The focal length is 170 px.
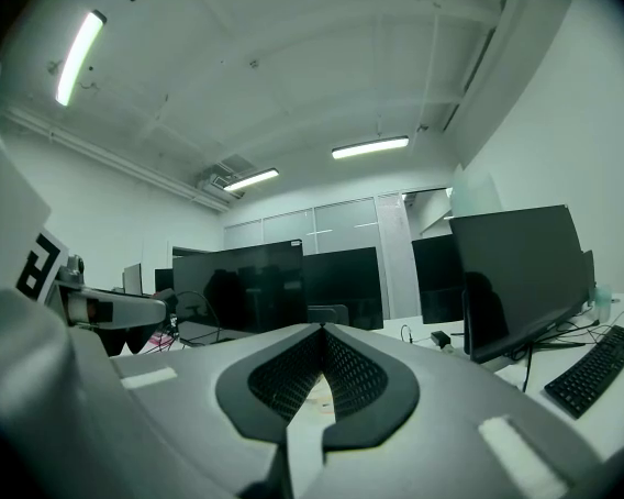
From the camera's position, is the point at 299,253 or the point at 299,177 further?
the point at 299,177

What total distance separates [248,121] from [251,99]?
1.419ft

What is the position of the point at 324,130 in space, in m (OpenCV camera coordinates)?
(0.194, -2.115, 2.558)

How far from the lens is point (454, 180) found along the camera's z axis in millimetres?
1968

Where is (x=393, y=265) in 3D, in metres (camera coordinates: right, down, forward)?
(1.306, 0.261, 2.469)

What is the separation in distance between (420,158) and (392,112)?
3.162 feet

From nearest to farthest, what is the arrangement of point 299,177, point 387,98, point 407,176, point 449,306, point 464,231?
point 464,231
point 449,306
point 387,98
point 407,176
point 299,177

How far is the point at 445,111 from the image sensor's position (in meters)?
1.816

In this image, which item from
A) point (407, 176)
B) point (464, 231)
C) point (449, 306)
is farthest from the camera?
point (407, 176)

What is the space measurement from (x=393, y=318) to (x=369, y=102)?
3.314 metres

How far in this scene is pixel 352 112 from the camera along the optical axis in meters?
1.972

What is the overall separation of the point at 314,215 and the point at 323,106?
6.018 ft

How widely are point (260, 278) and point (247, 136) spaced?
301.7 centimetres

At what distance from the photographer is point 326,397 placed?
13.06 inches

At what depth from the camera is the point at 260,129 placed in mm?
2375

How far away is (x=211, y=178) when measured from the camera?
2.953 meters

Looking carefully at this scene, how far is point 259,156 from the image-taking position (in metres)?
3.161

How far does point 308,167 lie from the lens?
10.398ft

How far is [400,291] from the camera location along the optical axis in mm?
2395

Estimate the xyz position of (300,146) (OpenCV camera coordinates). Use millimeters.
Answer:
(-253, -2022, 2965)

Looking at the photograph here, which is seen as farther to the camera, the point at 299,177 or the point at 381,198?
the point at 299,177

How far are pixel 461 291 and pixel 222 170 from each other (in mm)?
4228
